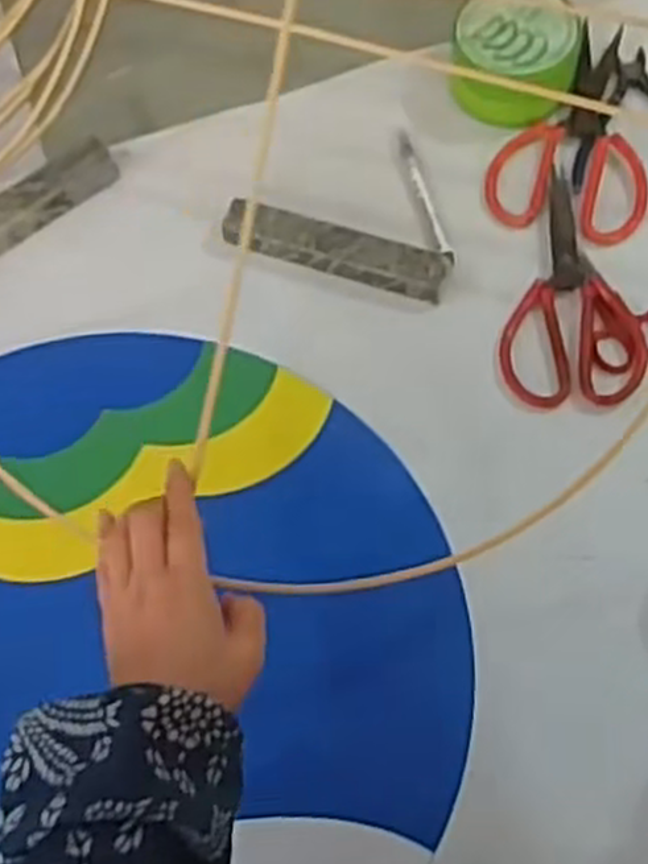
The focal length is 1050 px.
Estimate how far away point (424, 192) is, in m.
0.826
